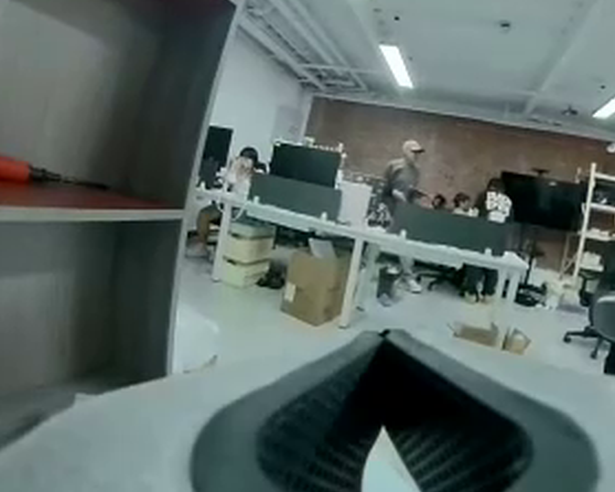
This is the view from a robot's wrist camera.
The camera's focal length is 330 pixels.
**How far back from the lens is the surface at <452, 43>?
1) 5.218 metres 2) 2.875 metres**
2) 2.875 metres

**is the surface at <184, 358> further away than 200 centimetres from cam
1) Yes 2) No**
2) No

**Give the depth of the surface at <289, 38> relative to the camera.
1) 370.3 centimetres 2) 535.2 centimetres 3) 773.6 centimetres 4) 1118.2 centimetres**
1) 370.3 centimetres

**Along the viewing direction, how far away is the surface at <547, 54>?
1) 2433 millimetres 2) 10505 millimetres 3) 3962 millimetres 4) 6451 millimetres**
1) 2433 millimetres

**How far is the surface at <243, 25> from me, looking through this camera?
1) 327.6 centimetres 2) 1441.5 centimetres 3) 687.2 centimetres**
1) 327.6 centimetres

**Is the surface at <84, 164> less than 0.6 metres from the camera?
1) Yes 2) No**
1) Yes

